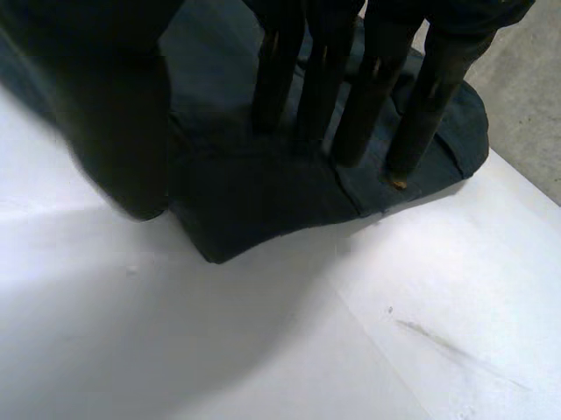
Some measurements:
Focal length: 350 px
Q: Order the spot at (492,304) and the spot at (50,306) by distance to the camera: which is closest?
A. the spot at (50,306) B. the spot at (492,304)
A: A
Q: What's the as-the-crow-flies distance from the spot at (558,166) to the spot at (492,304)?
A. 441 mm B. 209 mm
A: A
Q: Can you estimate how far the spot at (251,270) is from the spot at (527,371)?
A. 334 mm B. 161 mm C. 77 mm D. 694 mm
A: B
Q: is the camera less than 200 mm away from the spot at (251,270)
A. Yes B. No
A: A
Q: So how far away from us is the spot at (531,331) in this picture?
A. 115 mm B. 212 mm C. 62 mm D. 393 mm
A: B
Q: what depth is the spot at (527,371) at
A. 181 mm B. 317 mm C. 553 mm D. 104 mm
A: A
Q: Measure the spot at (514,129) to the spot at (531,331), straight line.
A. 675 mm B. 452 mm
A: B
